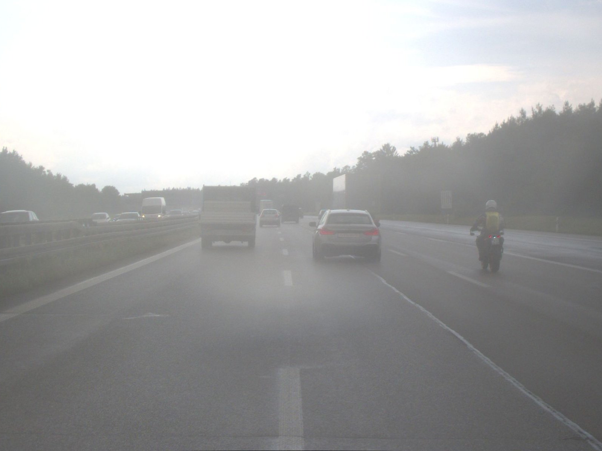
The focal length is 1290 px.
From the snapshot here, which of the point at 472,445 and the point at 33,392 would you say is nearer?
the point at 472,445

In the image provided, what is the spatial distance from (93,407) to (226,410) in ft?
3.39

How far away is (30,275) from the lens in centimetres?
2351

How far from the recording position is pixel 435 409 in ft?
32.8

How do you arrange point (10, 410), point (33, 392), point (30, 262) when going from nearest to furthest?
point (10, 410) → point (33, 392) → point (30, 262)

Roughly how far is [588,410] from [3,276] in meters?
16.5

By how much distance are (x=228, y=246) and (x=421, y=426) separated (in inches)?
1426

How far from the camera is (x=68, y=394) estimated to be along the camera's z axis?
35.0ft

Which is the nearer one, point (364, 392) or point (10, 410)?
point (10, 410)

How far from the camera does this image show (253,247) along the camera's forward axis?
45530 mm

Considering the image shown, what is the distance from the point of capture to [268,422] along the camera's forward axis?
9.30m

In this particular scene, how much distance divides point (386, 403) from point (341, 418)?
0.85 meters

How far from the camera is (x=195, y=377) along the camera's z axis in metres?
11.9

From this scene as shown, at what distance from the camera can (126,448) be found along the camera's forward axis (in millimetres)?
8355

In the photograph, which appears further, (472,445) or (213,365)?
(213,365)

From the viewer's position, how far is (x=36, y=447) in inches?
326

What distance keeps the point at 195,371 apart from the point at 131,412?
254cm

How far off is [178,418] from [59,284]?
54.0ft

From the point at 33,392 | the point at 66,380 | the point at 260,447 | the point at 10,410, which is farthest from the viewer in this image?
the point at 66,380

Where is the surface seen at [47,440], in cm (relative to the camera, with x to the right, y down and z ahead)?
(-168, 141, 851)

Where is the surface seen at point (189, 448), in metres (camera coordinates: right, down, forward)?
(-0.73, 1.44, 8.37)

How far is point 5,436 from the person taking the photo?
8.54 metres

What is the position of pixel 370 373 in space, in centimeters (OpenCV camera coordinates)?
(66, 140, 1221)
